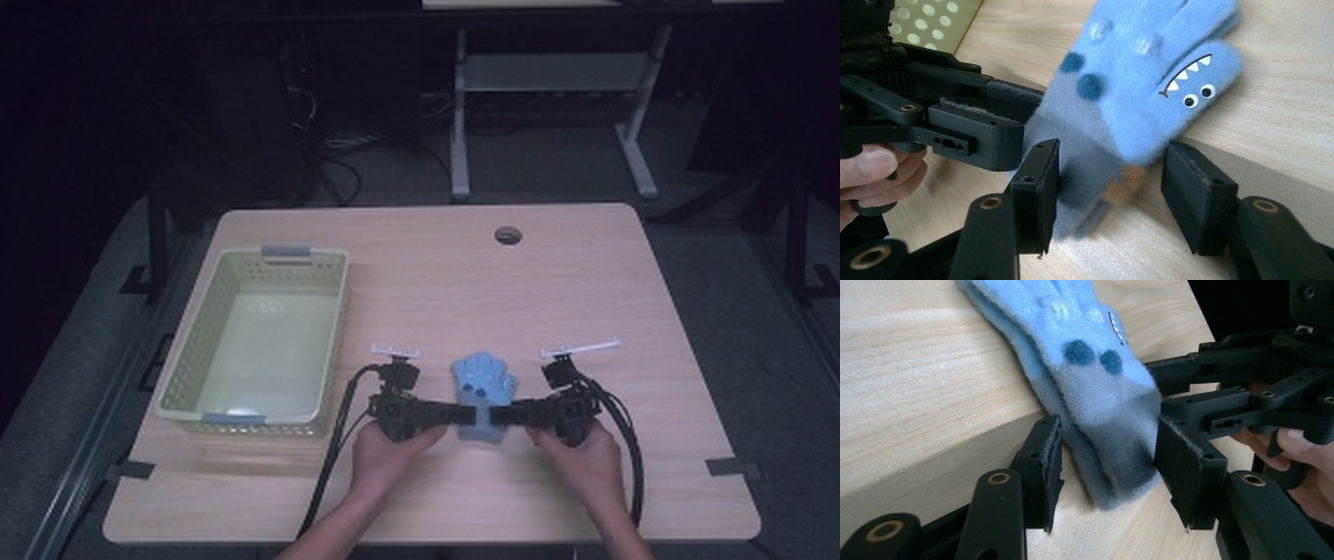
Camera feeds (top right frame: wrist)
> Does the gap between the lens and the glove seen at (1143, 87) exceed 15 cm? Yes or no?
no
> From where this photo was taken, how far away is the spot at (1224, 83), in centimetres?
9.9 cm
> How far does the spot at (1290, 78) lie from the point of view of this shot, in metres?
0.095 m
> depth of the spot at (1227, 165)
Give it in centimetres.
9.9 cm
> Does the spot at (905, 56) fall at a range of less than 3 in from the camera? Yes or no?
no
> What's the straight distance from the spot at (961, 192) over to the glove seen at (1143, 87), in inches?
6.2 in
